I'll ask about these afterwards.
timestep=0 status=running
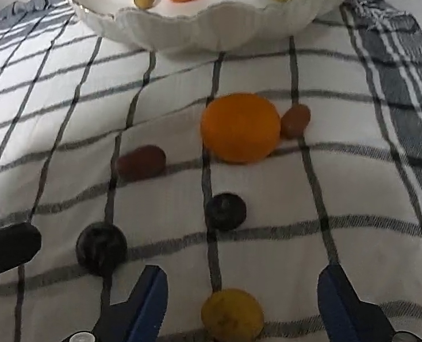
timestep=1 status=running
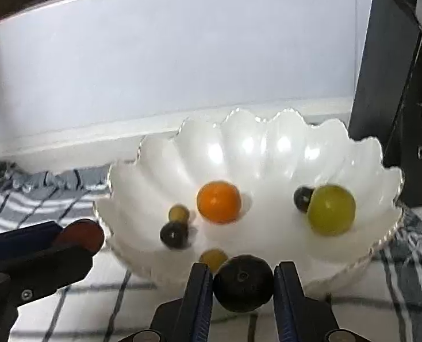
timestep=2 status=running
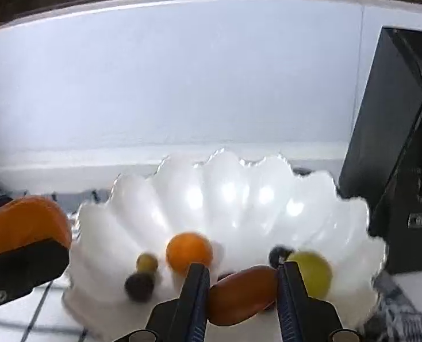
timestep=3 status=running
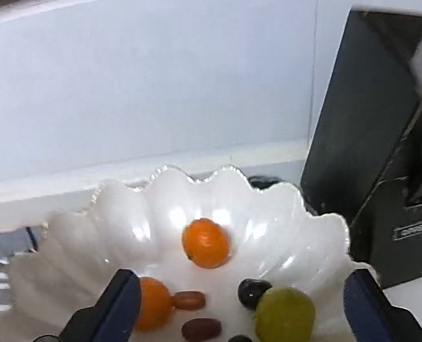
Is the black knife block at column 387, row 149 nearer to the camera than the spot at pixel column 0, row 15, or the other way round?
Comparing the spot at pixel column 0, row 15 with the black knife block at column 387, row 149, the nearer to the camera is the black knife block at column 387, row 149.
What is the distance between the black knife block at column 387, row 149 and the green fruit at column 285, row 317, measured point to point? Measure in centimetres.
As the crow flies, the black knife block at column 387, row 149 to the green fruit at column 285, row 317 is 13.6 cm.
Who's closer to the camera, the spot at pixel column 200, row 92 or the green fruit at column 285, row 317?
Of the spot at pixel column 200, row 92 and the green fruit at column 285, row 317, the camera is closer to the green fruit at column 285, row 317.
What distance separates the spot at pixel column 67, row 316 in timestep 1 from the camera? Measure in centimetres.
Looking through the camera, the spot at pixel column 67, row 316 in timestep 1 is about 28.6 cm away.
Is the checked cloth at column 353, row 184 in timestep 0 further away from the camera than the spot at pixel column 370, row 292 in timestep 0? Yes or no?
Yes.
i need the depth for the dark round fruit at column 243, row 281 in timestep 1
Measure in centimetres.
From where the picture was taken, the dark round fruit at column 243, row 281 in timestep 1 is about 11.6 cm away.
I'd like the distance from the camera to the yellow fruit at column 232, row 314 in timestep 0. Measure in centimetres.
Relative to the camera, the yellow fruit at column 232, row 314 in timestep 0 sits at a depth of 14.2 cm.
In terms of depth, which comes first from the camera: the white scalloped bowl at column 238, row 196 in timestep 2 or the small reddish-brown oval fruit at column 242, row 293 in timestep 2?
In the comparison between the white scalloped bowl at column 238, row 196 in timestep 2 and the small reddish-brown oval fruit at column 242, row 293 in timestep 2, the closer to the camera is the small reddish-brown oval fruit.
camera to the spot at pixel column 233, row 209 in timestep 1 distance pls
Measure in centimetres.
The spot at pixel column 233, row 209 in timestep 1 appears at a camera distance of 34.9 cm.
